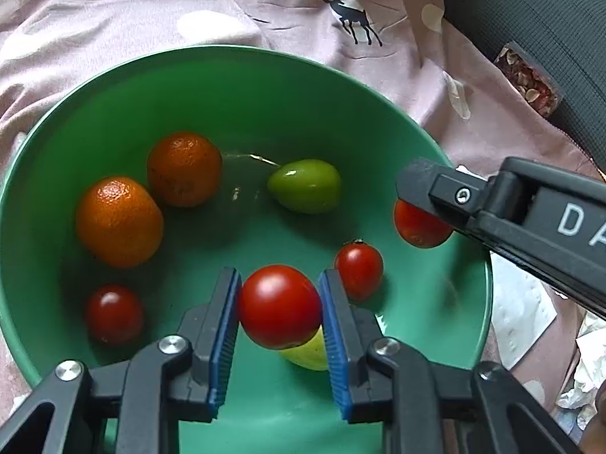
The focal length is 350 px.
Input: Towing the darker green oval fruit near (304, 186) and the glossy red tomato near (279, 306) away from the lens together, is the glossy red tomato near (279, 306) the trailing one?
Output: Yes
Input: If the image centre were the origin and the x-axis pointed right, would the green bowl near (66, 161)'s x value be negative or positive?
Output: Negative
